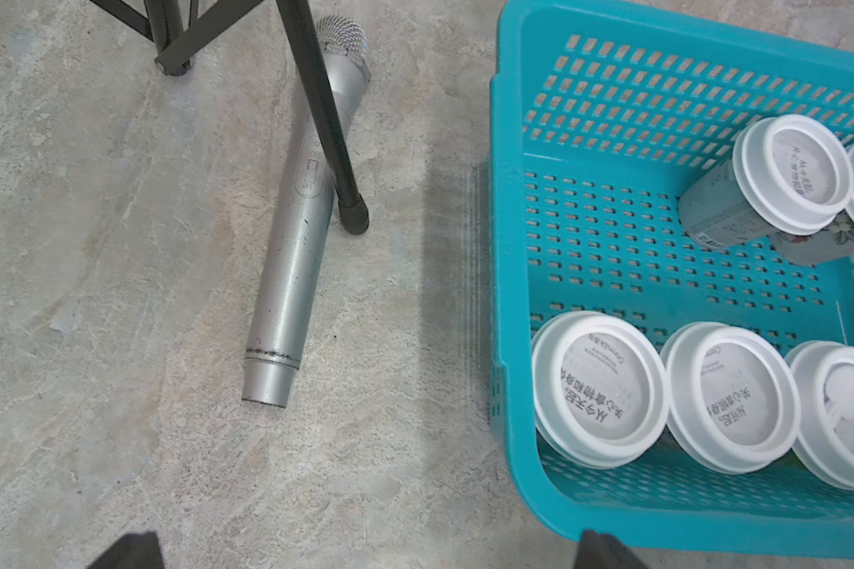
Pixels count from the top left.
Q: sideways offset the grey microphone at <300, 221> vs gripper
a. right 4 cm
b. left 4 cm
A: b
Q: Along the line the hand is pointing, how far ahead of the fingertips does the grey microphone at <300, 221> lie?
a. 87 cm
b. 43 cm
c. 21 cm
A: c
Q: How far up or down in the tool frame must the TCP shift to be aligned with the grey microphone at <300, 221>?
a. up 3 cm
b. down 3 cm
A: b
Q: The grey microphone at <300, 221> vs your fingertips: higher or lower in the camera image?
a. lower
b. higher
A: b
